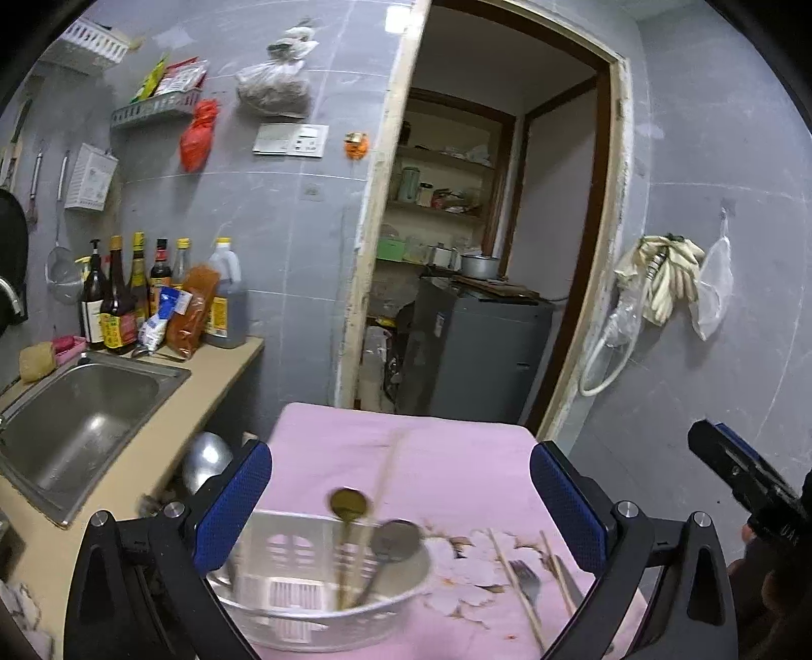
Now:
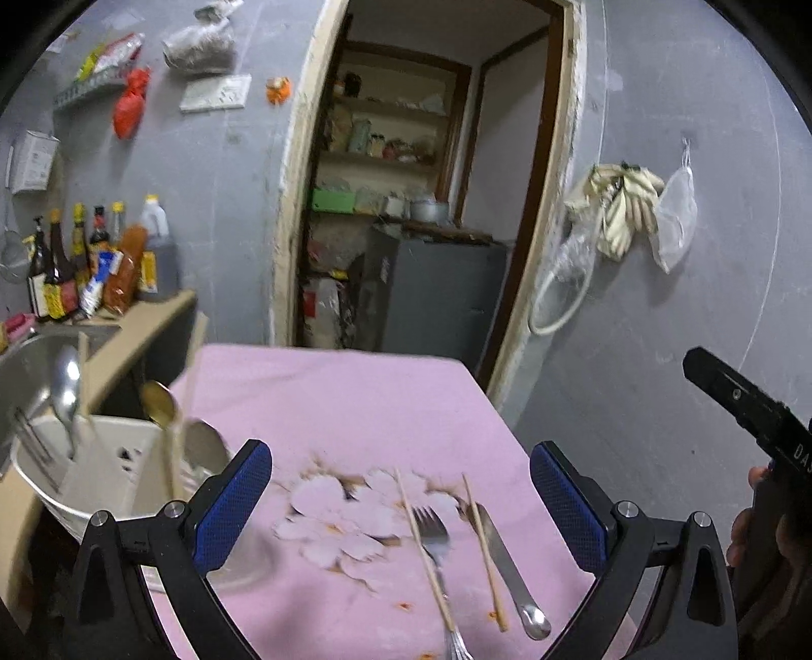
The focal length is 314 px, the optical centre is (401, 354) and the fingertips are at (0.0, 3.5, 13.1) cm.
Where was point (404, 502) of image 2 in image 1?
[501, 557]
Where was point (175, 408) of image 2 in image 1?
[366, 506]
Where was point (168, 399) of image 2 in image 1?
[360, 499]
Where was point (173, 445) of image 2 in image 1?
[360, 538]
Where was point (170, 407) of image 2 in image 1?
[361, 506]
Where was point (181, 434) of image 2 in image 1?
[370, 528]
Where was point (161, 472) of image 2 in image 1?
[331, 559]
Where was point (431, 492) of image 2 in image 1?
[519, 548]
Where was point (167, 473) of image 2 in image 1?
[340, 561]
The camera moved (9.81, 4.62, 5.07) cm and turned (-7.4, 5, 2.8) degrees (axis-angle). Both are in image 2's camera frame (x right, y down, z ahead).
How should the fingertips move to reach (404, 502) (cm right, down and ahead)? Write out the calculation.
Same point in image 1: (501, 557)
Lens distortion: too large to triangulate
Depth ≈ 28.5 cm
Right of the camera ≈ 0.3 cm
Down from the camera ≈ 14.7 cm
Offset = (right, down, depth) − fingertips = (0.3, 14.7, 28.5) − (0.0, 3.5, 13.1) = (0.3, 11.2, 15.4) cm
Between the fingers? no
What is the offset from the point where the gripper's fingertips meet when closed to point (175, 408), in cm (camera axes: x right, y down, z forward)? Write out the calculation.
Same point in image 1: (366, 506)
Lens distortion: too large to triangulate
Depth ≈ 14.5 cm
Right of the camera ≈ -13.1 cm
Down from the camera ≈ 3.1 cm
Offset = (right, down, depth) − fingertips = (-13.1, 3.1, 14.5) − (0.0, 3.5, 13.1) = (-13.1, -0.4, 1.4) cm
Between the fingers? no
